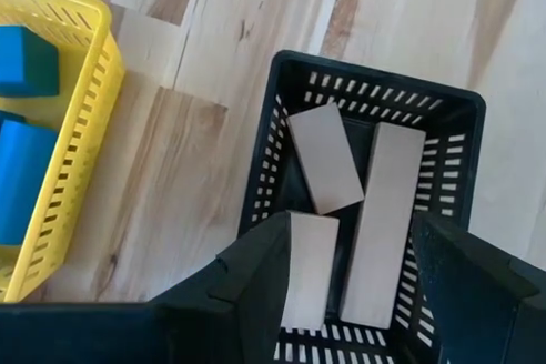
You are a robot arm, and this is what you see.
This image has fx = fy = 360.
Query: What would it take, sideways and vertically, for the arm to point at the black tray at 461,109? (Unit: millimeters) Leave out the unit. Count left and up as positive.
Result: (-64, 19)
Query: For this image, determine the depth of the black tray at 461,109. (Unit: millimeters) Leave out the unit.
Result: 194
